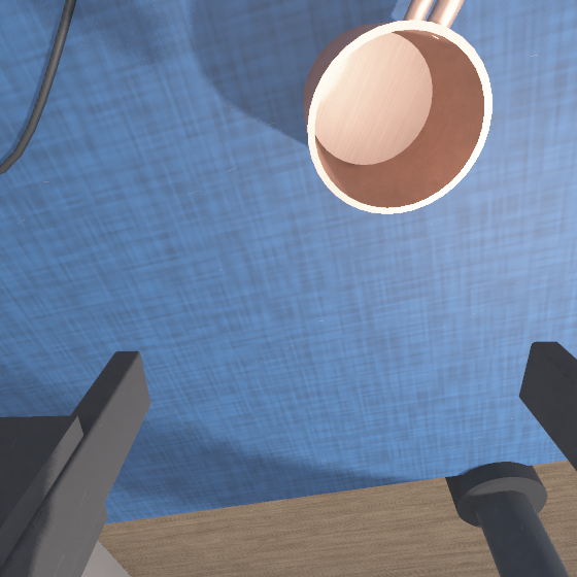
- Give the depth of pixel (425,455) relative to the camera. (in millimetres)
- Approx. 413 mm
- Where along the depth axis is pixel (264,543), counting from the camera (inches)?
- Approx. 80.2 in
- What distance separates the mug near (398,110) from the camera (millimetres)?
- Approx. 241 mm
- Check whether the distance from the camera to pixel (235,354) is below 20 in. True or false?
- True
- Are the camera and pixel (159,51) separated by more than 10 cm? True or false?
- True
